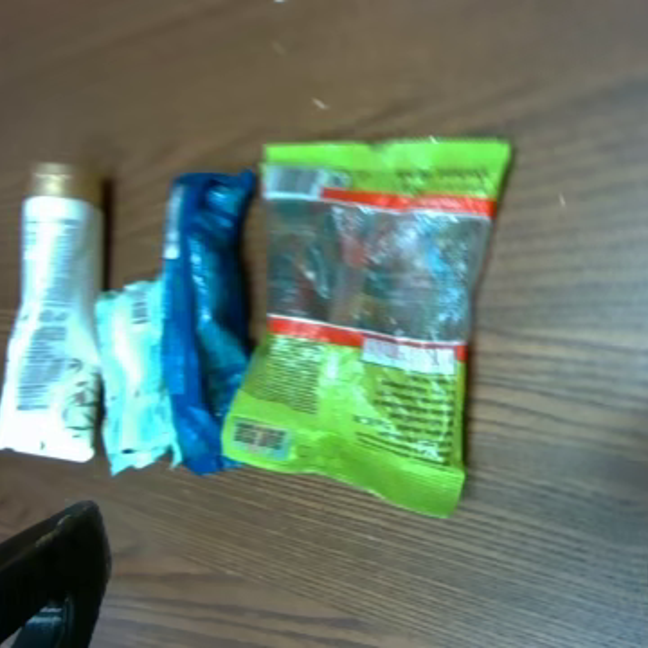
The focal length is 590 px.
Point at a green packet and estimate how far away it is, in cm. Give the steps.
Pixel: (348, 405)
Opposite edges: (340, 480), (388, 143)
Span in pixels = √((388 − 340)² + (480 − 143)²) = 340 px
True span ≈ 17.6 cm
Distance = focal length × true span ÷ span in pixels = 590 × 17.6 ÷ 340 = 30.5 cm
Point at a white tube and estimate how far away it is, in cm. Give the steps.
Pixel: (51, 387)
Opposite edges: (40, 454), (80, 170)
Span in pixels = √((80 − 40)² + (454 − 170)²) = 287 px
True span ≈ 20.4 cm
Distance = focal length × true span ÷ span in pixels = 590 × 20.4 ÷ 287 = 41.9 cm
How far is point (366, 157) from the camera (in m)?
0.313
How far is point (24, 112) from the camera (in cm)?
50.4
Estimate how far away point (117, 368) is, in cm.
38.4
